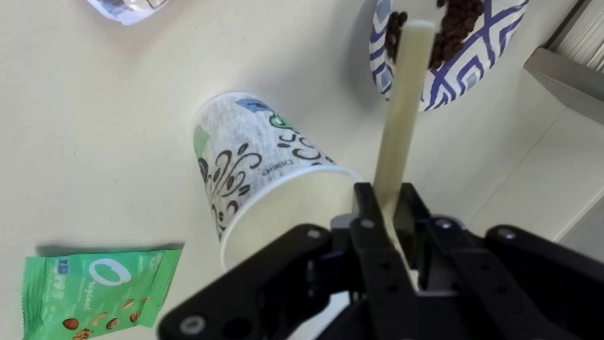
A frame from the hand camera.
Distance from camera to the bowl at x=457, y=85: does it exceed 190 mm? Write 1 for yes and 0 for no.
1
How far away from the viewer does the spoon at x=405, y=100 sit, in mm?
Approx. 137 mm
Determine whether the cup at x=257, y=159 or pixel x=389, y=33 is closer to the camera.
The cup at x=257, y=159
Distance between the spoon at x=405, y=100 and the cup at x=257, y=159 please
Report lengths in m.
Approx. 0.085 m
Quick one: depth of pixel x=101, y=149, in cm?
Approx. 24.6 cm
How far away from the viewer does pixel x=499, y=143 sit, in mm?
Approx. 481 mm
